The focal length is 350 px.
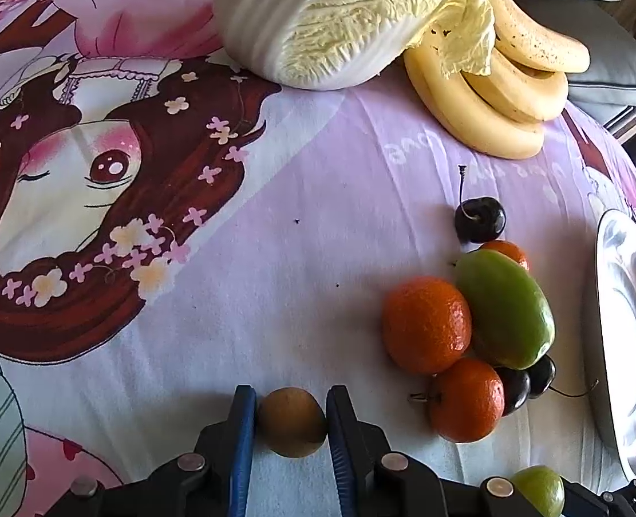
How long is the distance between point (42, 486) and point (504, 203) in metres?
0.298

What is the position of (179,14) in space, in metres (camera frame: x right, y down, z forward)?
(-0.100, -0.195, 0.210)

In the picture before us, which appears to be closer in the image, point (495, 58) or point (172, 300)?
point (172, 300)

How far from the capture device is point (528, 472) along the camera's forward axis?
0.414ft

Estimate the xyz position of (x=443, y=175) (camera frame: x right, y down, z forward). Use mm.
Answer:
(77, -52, 203)

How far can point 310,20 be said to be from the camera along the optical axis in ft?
0.459

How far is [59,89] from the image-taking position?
0.147 m

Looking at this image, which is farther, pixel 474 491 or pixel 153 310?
pixel 153 310

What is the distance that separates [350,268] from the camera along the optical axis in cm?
15.8

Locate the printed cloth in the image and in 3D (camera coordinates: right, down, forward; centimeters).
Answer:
(185, 314), at (-5.1, 2.1, 12.9)

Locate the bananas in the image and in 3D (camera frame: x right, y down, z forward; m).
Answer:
(489, 85), at (0.114, -0.118, 0.194)

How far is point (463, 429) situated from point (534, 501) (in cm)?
5.8

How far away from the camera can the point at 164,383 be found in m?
0.115

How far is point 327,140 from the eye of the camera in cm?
18.5

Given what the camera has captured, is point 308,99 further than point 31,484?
Yes

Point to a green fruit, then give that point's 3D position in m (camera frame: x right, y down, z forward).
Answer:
(503,308), at (0.076, 0.018, 0.128)

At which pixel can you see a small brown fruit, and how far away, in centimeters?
(292, 422), 10.9 centimeters

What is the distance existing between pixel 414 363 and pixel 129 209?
13.8 cm

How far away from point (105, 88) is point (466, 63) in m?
0.193

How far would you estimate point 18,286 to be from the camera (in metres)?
0.110

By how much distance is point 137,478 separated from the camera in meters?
0.097
